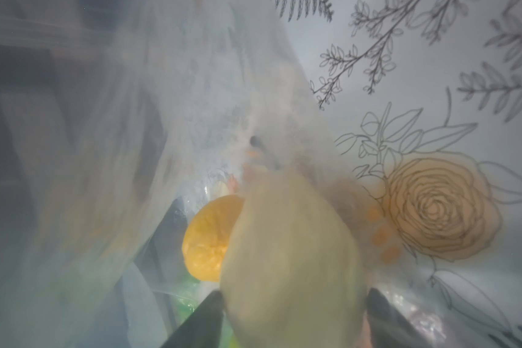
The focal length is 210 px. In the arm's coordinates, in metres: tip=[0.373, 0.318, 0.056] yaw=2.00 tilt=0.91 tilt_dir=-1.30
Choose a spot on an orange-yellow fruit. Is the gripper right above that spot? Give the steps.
Orange-yellow fruit: pixel (206, 237)
Where the gripper would land: (351, 260)
Error right in the picture ≈ -0.072 m
Error up in the picture ≈ 0.002 m
Picture right, in the arm's axes = (cos(yaw), sin(yaw)) = (cos(2.00), sin(2.00)) = (-0.416, 0.909)
Picture up, in the arm's axes = (-sin(yaw), cos(yaw)) = (-0.909, -0.416)
Move = error right · picture right + error up · picture up = -0.072 · (-0.416, 0.909) + 0.002 · (-0.909, -0.416) = (0.028, -0.066) m
New position = tip + move = (0.373, 0.318) + (0.028, -0.066) = (0.401, 0.252) m
Length of the move = √(0.028² + (-0.066)²) = 0.072 m
Lined up (within 0.02 m)? 0.072 ≥ 0.02, so no
